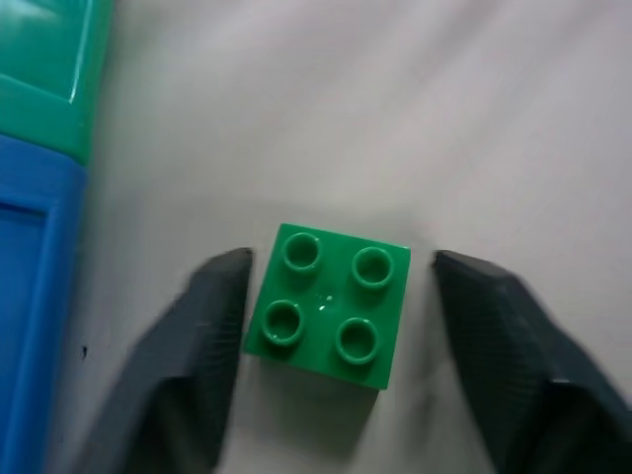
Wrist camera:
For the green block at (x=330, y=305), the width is 3.3 cm.
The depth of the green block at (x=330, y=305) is 8.9 cm.
